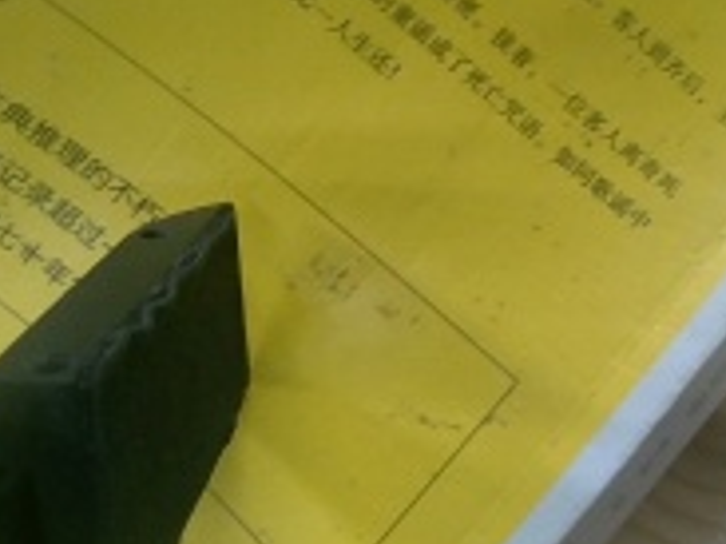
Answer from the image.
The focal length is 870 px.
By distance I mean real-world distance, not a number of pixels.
* **point (525, 25)–point (720, 53) distance:** 1 inch
* **point (720, 53) range from camera:** 4 inches
* **proximity winner point (267, 534) vs point (712, 526):** point (267, 534)
* **point (335, 204) depth from viewpoint:** 4 inches
* **estimated depth of point (307, 252):** 4 inches
* **depth reading for point (482, 367):** 4 inches
* **point (712, 526) to point (307, 252) dist:** 3 inches
* **estimated depth of point (525, 25):** 4 inches
